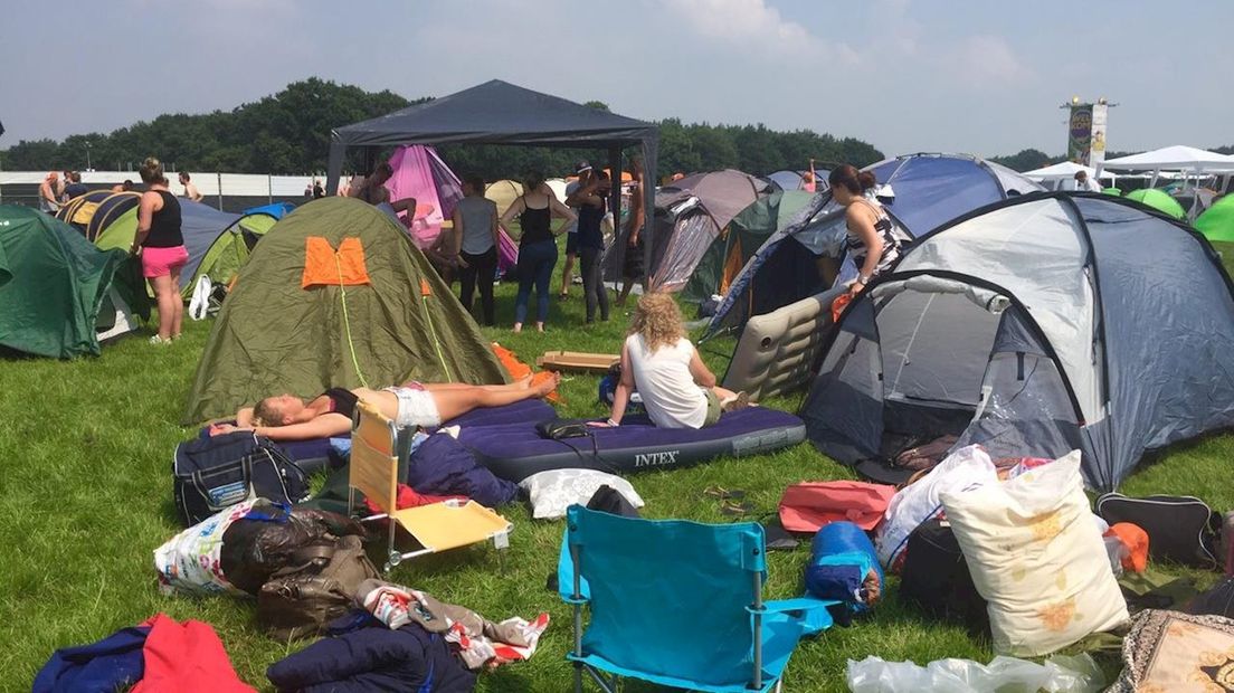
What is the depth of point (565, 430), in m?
6.031
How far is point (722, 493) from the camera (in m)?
5.668
